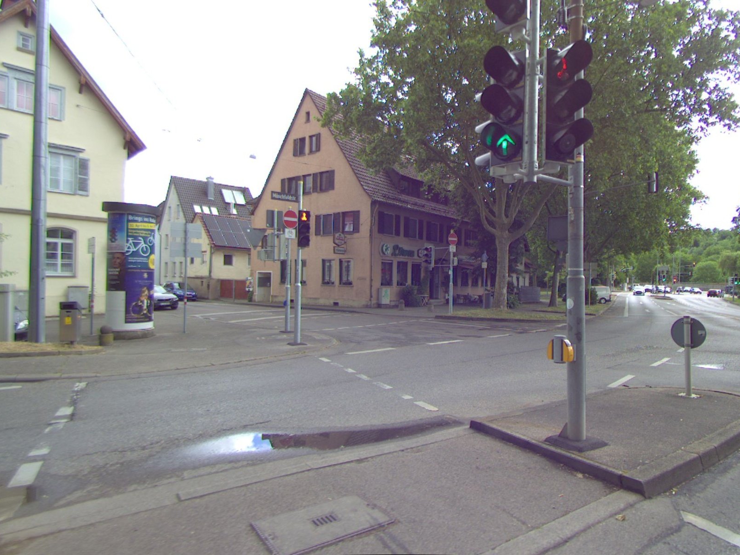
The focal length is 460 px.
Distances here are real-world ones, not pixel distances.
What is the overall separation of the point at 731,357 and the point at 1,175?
88.0ft

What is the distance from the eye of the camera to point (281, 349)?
10.2 metres

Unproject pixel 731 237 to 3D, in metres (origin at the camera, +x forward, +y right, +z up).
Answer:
(66.73, 55.85, 5.85)

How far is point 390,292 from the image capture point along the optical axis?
29.9 metres

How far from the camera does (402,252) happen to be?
1209 inches

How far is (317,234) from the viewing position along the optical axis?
31066mm

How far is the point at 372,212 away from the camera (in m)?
28.4

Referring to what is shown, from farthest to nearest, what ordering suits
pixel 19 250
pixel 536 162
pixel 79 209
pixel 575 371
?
pixel 79 209, pixel 19 250, pixel 575 371, pixel 536 162

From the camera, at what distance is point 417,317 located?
20.6 metres

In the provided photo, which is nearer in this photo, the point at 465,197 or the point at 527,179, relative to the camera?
the point at 527,179

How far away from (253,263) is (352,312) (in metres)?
15.4

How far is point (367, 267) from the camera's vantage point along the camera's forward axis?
28.3 metres

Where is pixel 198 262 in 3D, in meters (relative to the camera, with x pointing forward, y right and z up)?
(41.25, -15.01, 1.32)

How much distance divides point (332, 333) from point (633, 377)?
878 centimetres

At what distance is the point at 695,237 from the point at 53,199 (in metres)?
50.9

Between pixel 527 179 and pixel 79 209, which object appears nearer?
pixel 527 179

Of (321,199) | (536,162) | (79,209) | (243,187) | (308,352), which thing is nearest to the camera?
(536,162)

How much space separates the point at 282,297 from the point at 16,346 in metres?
24.1

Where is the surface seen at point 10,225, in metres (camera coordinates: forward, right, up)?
(20.76, -15.44, 2.16)

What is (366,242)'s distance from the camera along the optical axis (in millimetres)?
28281

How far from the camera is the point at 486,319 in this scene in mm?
19535

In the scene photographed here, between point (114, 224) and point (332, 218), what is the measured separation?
16.3 m

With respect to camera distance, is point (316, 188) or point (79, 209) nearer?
point (79, 209)
